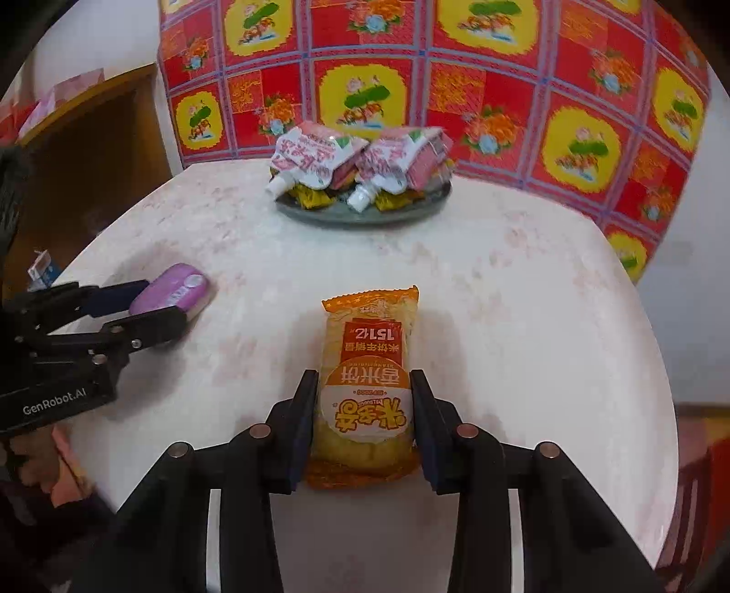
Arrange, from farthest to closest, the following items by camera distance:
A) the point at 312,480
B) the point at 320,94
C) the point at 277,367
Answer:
the point at 320,94
the point at 277,367
the point at 312,480

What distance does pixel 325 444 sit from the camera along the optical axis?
9.1 centimetres

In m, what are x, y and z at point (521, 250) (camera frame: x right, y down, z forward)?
(0.126, -0.045, 0.198)

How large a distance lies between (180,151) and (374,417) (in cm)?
57.2

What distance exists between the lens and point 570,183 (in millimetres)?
272

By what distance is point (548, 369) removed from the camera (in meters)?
0.127

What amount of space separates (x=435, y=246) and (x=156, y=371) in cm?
20.5

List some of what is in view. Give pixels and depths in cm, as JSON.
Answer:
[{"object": "plate", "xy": [320, 213], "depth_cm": 20.0}, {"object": "orange rice-cracker packet", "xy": [368, 388], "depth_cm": 10.0}]

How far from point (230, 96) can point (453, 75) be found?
0.321 metres

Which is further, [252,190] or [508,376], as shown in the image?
[252,190]

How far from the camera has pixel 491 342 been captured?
0.464 feet

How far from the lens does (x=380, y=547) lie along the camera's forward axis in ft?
0.256

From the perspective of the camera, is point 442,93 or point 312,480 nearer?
point 312,480

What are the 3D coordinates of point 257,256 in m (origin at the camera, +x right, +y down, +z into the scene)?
(-0.079, -0.036, 0.193)

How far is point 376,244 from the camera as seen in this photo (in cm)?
20.1

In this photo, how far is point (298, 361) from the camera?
0.444ft

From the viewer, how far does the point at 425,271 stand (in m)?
0.180

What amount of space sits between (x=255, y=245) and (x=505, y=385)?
7.66 inches
